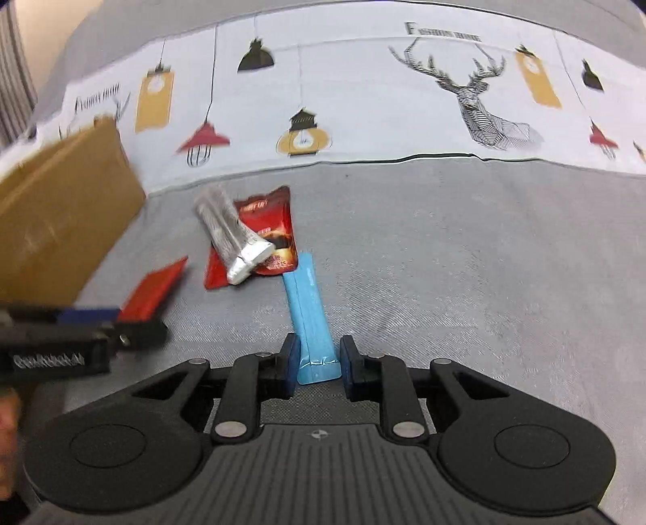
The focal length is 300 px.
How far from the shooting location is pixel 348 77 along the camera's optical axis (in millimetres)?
338

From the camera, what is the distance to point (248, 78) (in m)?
0.354

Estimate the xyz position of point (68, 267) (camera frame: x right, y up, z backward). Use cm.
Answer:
(-24.5, 0.6, -21.4)

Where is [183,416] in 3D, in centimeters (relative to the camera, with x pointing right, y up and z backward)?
(-3.4, -3.5, -6.2)

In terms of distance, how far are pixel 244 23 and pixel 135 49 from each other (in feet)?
0.698

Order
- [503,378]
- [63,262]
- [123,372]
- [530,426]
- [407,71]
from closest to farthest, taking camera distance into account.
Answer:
[530,426] < [503,378] < [123,372] < [63,262] < [407,71]

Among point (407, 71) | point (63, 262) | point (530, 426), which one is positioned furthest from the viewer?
point (407, 71)

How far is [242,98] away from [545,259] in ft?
1.306

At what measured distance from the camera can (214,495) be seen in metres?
0.038

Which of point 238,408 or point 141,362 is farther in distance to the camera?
point 141,362

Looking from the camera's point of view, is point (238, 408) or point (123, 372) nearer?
point (238, 408)

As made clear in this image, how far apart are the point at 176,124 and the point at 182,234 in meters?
0.207

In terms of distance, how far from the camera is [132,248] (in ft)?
0.889

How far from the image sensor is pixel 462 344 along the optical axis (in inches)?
6.07

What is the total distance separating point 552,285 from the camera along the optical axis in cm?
16.9

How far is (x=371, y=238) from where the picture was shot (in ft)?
0.740

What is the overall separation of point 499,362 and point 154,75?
564mm

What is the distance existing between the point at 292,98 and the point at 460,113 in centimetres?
21.7

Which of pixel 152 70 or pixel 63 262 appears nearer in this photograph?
pixel 63 262

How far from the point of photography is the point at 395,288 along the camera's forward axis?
0.190m

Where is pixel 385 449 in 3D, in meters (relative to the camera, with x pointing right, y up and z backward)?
(0.012, -0.035, -0.052)

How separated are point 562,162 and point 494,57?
0.642 feet

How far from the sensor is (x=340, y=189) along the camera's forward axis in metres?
0.278
